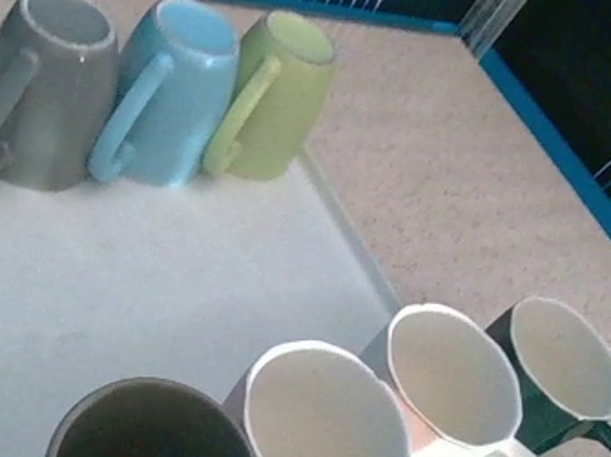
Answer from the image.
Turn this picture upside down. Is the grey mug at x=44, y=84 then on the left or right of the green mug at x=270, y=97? Right.
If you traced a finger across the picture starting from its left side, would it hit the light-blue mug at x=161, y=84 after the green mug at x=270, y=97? No.
